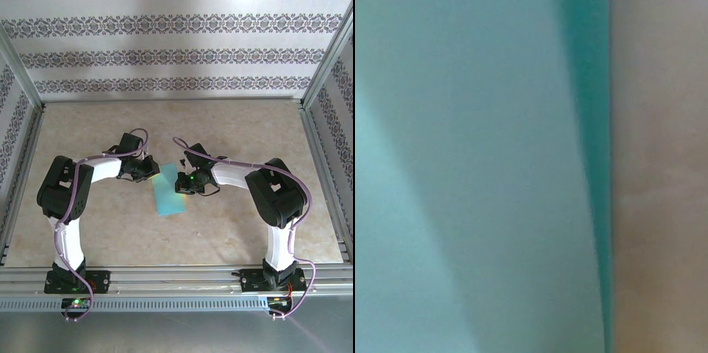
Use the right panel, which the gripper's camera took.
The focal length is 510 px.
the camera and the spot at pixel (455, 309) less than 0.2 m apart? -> Yes
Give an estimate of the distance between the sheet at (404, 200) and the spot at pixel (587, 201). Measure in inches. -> About 1.3 in
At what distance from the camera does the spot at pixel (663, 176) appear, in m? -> About 0.063 m
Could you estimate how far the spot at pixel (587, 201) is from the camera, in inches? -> About 2.7 in
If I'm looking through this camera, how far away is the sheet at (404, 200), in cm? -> About 8.7 cm
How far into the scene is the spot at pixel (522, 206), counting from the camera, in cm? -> About 7.4 cm
